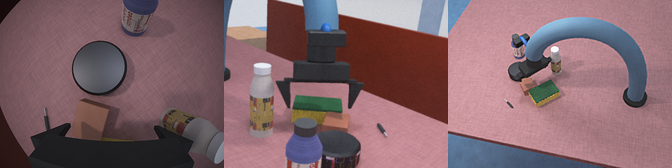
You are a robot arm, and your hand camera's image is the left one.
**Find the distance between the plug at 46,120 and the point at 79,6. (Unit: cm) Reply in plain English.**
That's roughly 25.8 cm.

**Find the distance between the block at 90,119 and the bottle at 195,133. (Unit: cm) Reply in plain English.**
That's roughly 14.0 cm.

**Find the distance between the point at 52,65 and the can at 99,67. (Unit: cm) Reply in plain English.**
That's roughly 11.1 cm.

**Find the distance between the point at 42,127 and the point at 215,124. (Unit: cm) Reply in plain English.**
That's roughly 41.5 cm.

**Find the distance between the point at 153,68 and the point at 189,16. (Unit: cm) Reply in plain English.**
That's roughly 18.4 cm.

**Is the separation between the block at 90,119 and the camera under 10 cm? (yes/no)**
no

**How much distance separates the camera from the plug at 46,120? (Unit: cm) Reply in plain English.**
Roughly 18.4 cm.

